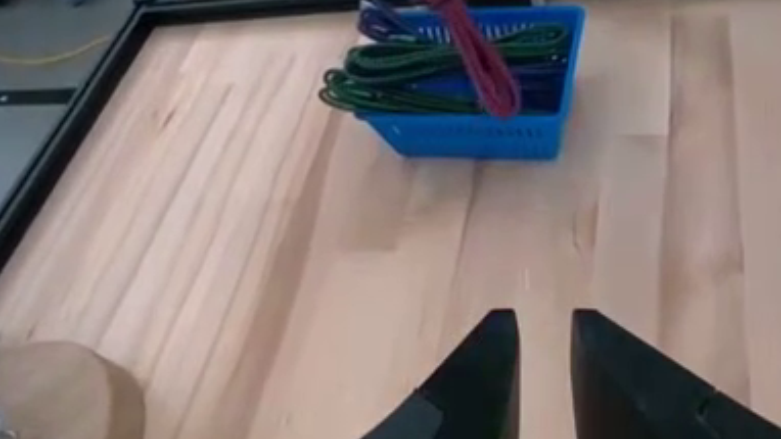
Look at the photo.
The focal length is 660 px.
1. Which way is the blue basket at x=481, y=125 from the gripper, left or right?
left
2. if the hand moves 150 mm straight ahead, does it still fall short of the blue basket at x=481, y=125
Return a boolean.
true
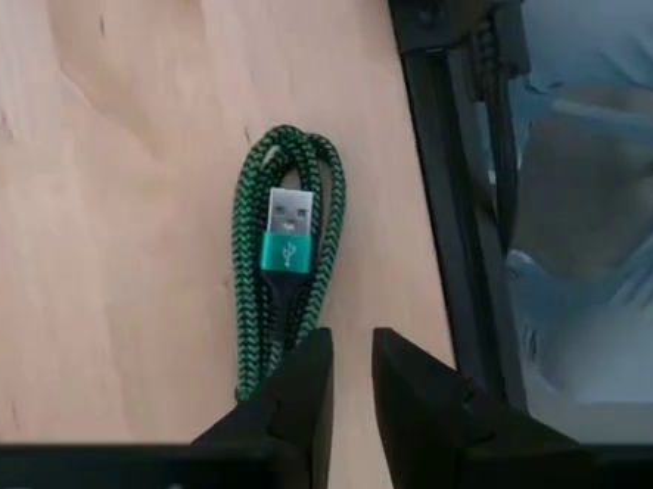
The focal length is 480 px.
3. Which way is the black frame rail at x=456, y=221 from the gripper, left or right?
right
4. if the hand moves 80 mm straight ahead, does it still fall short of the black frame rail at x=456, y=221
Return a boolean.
false
